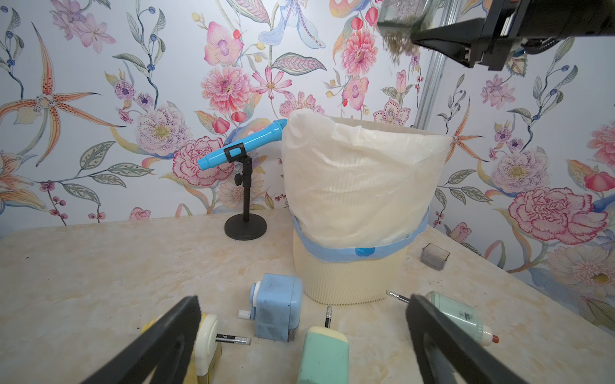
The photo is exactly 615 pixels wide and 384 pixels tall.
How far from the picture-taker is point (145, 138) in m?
0.525

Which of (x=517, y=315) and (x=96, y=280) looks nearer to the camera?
(x=96, y=280)

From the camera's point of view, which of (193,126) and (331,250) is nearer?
(331,250)

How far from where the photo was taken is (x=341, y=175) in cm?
29.7

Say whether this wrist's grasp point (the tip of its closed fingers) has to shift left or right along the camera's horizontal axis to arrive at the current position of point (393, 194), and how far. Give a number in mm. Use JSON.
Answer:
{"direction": "right", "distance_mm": 127}

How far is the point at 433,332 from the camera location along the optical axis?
7.9 centimetres

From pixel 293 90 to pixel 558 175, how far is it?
2.278 feet

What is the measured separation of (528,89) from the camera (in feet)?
1.850

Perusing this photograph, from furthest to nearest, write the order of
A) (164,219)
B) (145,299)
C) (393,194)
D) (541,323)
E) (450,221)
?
(450,221) > (164,219) > (541,323) > (145,299) > (393,194)

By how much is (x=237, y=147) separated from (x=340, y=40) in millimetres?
425

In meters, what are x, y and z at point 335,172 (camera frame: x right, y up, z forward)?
(0.042, 0.019, 0.297)

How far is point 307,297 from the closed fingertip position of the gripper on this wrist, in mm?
346

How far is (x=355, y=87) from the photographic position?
69.4 cm

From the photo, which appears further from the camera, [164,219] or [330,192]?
[164,219]

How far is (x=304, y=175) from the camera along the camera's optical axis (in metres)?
0.331

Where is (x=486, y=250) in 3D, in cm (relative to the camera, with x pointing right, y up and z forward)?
(55.7, -18.1, 66.0)

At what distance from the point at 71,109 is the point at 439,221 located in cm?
108.8

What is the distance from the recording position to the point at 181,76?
51.1cm

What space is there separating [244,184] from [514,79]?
2.541ft

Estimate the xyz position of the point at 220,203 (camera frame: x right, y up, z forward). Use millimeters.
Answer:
(-253, -45, 648)

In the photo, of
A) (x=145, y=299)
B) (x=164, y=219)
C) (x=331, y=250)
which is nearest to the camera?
(x=331, y=250)

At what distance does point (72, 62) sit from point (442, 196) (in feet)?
3.500

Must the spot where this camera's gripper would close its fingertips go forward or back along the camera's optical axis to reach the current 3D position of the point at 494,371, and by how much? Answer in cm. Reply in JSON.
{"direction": "back", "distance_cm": 3.7}

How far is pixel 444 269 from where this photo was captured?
0.531m

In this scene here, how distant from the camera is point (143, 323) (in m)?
0.331

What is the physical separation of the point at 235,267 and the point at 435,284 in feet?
1.452

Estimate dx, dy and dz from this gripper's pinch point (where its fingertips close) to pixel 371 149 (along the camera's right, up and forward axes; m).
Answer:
(0.085, 0.095, 0.180)
